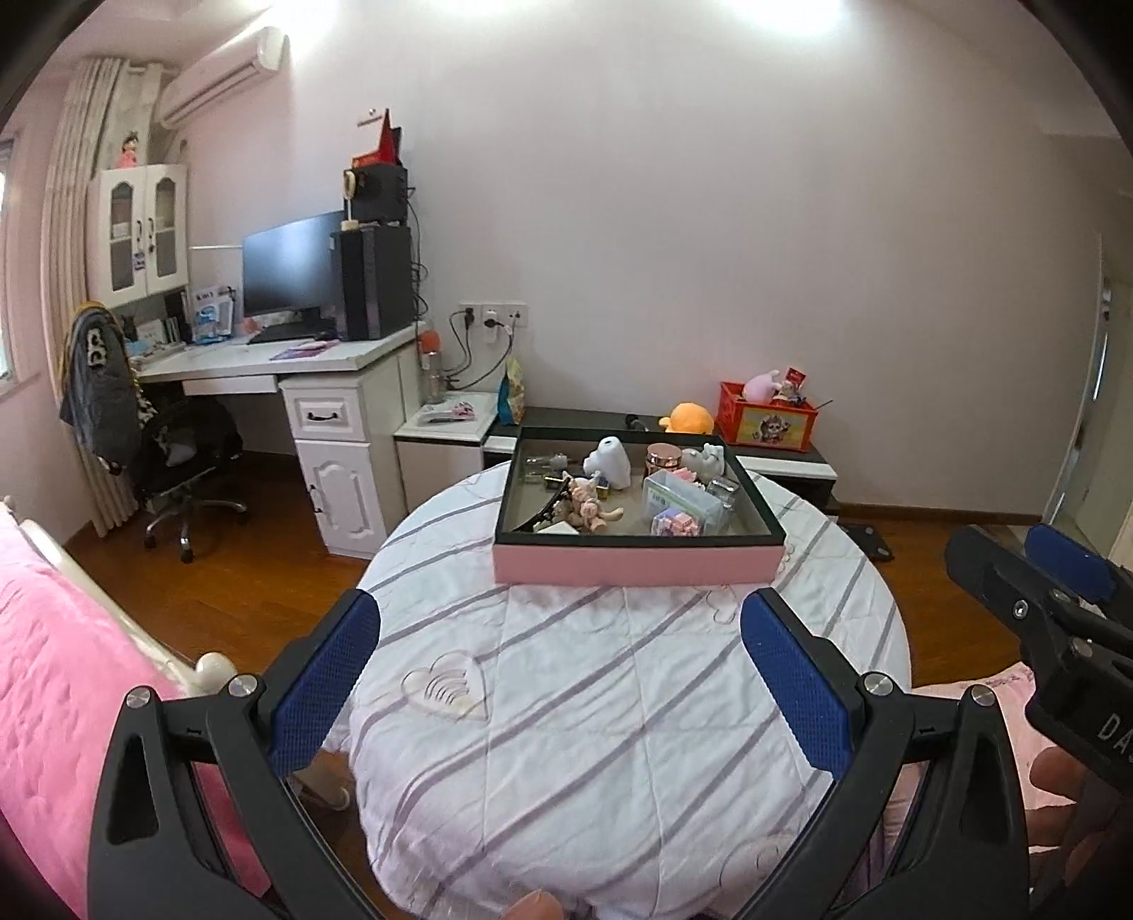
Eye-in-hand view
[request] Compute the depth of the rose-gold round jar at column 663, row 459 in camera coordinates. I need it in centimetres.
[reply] approximately 51.0 cm
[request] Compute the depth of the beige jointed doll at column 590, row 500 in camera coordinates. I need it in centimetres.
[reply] approximately 45.5 cm
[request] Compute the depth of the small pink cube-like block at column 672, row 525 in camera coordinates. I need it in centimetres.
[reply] approximately 40.3 cm
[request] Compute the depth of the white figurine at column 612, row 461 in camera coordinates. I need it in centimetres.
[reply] approximately 53.0 cm
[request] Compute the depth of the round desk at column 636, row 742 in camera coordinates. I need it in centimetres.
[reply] approximately 25.2 cm
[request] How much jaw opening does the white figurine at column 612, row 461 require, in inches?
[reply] approximately 2.3 in
